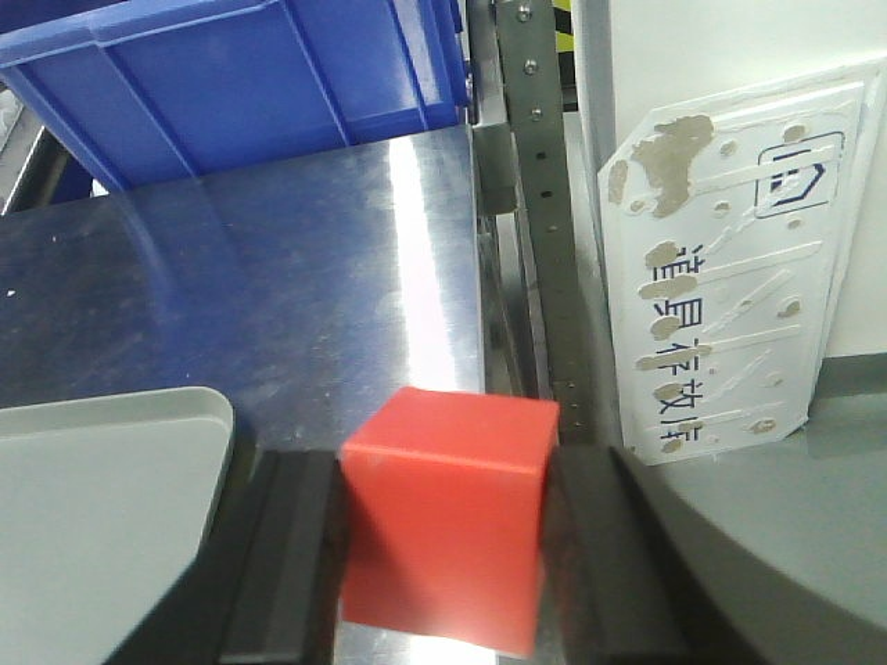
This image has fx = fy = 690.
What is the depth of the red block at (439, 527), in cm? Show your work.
Physical size: about 4.1 cm
Edge pixels: (429, 635), (453, 392)
Size in the image = sqrt((453 - 429)^2 + (635 - 392)^2) = 244 px
Depth = focal length * physical size / size in the image = 690 * 4.1 / 244 = 11.6 cm
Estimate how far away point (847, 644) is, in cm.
6.3
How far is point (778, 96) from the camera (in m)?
0.693
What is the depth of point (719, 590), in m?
0.072
